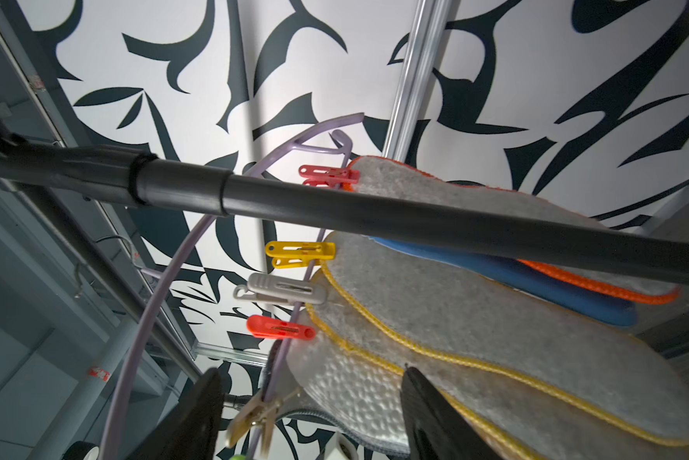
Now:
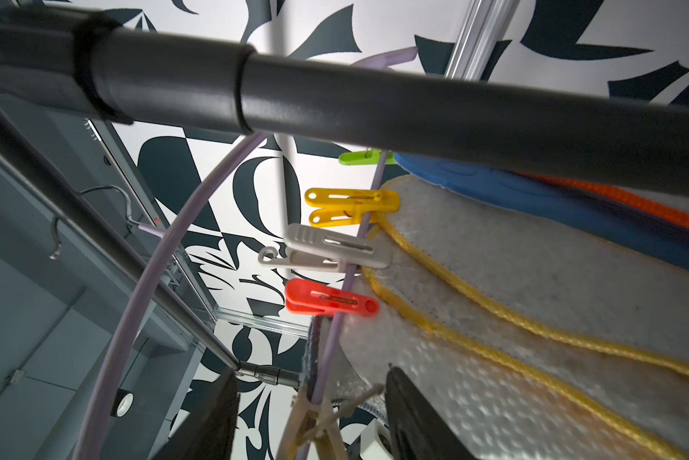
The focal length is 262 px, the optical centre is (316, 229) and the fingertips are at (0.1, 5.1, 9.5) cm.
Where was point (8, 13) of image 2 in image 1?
[90, 153]
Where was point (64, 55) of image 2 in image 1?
[123, 177]
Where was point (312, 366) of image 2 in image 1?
[266, 376]
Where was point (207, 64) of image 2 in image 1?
[204, 181]
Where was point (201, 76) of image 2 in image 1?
[200, 188]
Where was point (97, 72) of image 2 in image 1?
[140, 185]
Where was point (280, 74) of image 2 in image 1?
[246, 187]
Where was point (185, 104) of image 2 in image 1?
[190, 203]
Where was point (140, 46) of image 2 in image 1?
[165, 171]
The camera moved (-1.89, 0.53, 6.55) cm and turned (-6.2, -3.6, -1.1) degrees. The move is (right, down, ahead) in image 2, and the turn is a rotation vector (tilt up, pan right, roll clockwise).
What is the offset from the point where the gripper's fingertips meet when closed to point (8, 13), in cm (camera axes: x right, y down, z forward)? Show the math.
Match in image 1: (90, 153)
Lens distortion: small
Corrected for the turn = (90, 153) rotated by (6.2, 3.6, 1.1) degrees = (111, 122)
Parallax in y = 122 - 13 = 109 px
Pixels from centre = 122 - 229 = -107 px
Depth = (focal length * move down - pixels from centre * move ahead) / parallax = (262 * 0.53 - (-107) * 6.55) / 109 = (138.86 - (-700.85)) / 109 = 839.71 / 109 = 7.7 cm
Right of the camera ~ -9.1 cm
Down from the camera ~ -6.0 cm
Offset = (right, down, depth) - fingertips = (-9.1, -6.0, 7.7) - (0.1, 5.1, 9.5) = (-9.2, -11.1, -1.8) cm
Between the fingers? no
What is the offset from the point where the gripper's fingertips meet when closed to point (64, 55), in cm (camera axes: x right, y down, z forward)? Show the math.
Match in image 1: (123, 177)
Lens distortion: small
Corrected for the turn = (123, 177) rotated by (6.2, 3.6, 1.1) degrees = (144, 146)
Parallax in y = 146 - 55 = 91 px
Pixels from centre = 146 - 229 = -83 px
Depth = (focal length * move down - pixels from centre * move ahead) / parallax = (262 * 0.53 - (-83) * 6.55) / 91 = (138.86 - (-543.65)) / 91 = 682.51 / 91 = 7.5 cm
Right of the camera ~ -7.2 cm
Down from the camera ~ -4.7 cm
Offset = (right, down, depth) - fingertips = (-7.2, -4.7, 7.5) - (0.1, 5.1, 9.5) = (-7.3, -9.8, -2.0) cm
Between the fingers? no
